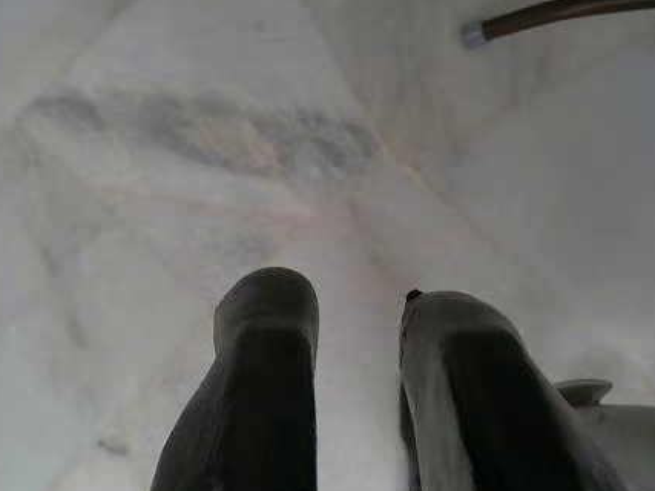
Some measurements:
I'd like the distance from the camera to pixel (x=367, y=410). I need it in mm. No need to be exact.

The range from the camera to pixel (x=367, y=410) is 658 mm.

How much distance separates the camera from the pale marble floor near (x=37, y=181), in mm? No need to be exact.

In this image, the depth of the pale marble floor near (x=37, y=181) is roughly 699 mm.

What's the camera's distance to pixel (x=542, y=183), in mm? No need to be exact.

From the viewpoint of this photo, pixel (x=542, y=183) is 678 mm away.

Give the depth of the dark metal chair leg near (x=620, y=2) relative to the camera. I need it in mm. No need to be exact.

The depth of the dark metal chair leg near (x=620, y=2) is 584 mm.

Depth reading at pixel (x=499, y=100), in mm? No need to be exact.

Along the camera's viewing axis, pixel (x=499, y=100) is 690 mm out.

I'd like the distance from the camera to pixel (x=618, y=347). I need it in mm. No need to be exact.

In this image, the depth of pixel (x=618, y=347) is roughly 660 mm.

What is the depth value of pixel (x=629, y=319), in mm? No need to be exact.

Pixel (x=629, y=319) lies at roughly 663 mm from the camera.

